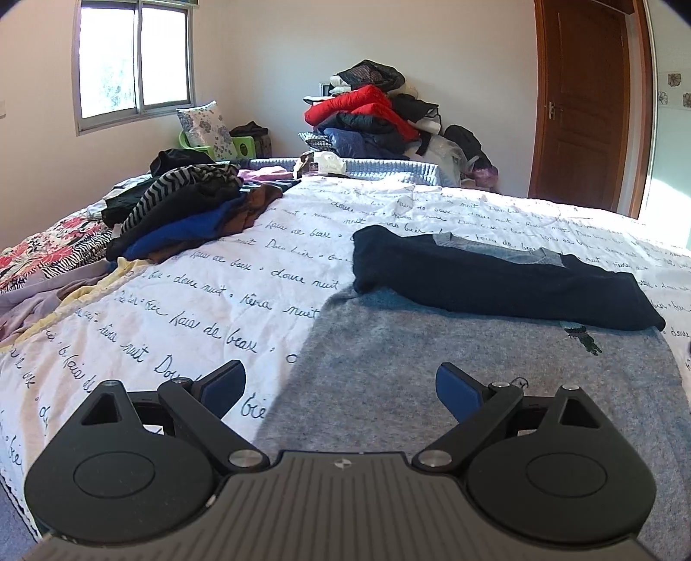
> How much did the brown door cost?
The photo can't show what the door cost.
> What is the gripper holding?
The gripper isn't holding anything; its jaws are open and empty.
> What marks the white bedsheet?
Dark cursive handwriting-style words
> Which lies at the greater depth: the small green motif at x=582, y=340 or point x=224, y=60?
Point x=224, y=60
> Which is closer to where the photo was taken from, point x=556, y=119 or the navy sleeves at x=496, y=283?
The navy sleeves at x=496, y=283
